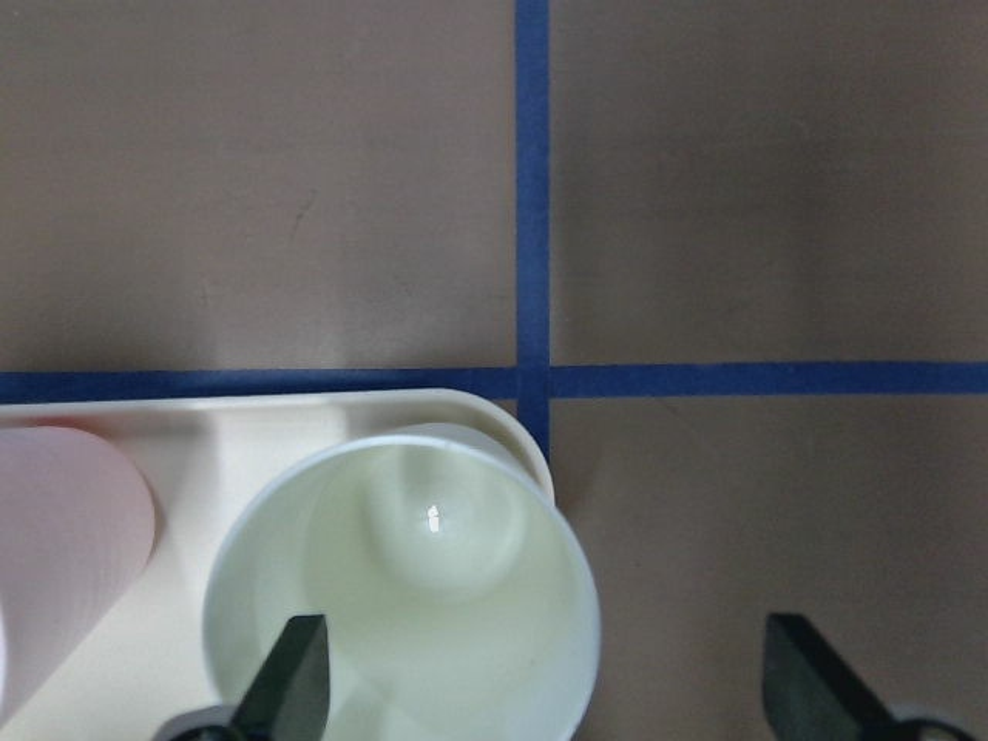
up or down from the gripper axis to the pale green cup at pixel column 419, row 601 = down
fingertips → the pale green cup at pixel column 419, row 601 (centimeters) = 7
